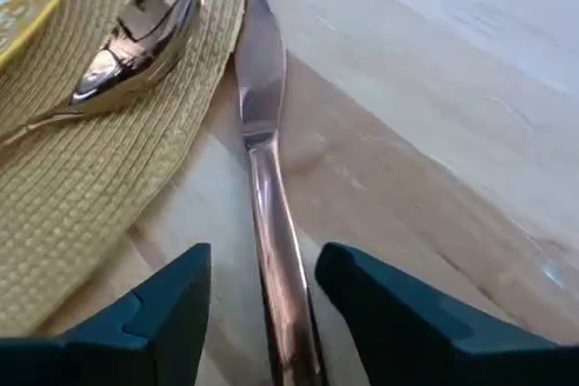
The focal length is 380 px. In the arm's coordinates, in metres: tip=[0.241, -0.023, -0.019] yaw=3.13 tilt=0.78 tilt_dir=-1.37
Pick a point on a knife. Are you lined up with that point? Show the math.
Knife: at (298, 373)
Spot straight below the gripper: (278, 261)
Offset right in the picture: about 0.004 m
Offset up in the picture: about -0.029 m
Picture right, in the arm's axes = (cos(yaw), sin(yaw)) = (cos(3.13), sin(3.13)) = (-1.000, 0.012)
Picture up, in the arm's axes = (-sin(yaw), cos(yaw)) = (-0.012, -1.000)
Move = offset right * picture right + offset up * picture up = 0.004 * (-1.000, 0.012) + (-0.029) * (-0.012, -1.000) = (-0.004, 0.029) m
Target = tip + move = (0.241, -0.023) + (-0.004, 0.029) = (0.237, 0.006) m
Length of the move = sqrt((-0.004)^2 + 0.029^2) = 0.029 m
Lined up (within 0.02 m)? 0.029 >= 0.02, so no
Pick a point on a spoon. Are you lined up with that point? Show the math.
Spoon: at (137, 58)
Spot straight below the gripper: (278, 261)
Offset right in the picture: about -0.045 m
Offset up in the picture: about 0.069 m
Picture right, in the arm's axes = (cos(yaw), sin(yaw)) = (cos(3.13), sin(3.13)) = (-1.000, 0.012)
Picture up, in the arm's axes = (-sin(yaw), cos(yaw)) = (-0.012, -1.000)
Move = offset right * picture right + offset up * picture up = -0.045 * (-1.000, 0.012) + 0.069 * (-0.012, -1.000) = (0.044, -0.070) m
Target = tip + move = (0.241, -0.023) + (0.044, -0.070) = (0.285, -0.093) m
Length of the move = sqrt(0.044^2 + (-0.070)^2) = 0.083 m
Lined up (within 0.02 m)? 0.083 >= 0.02, so no
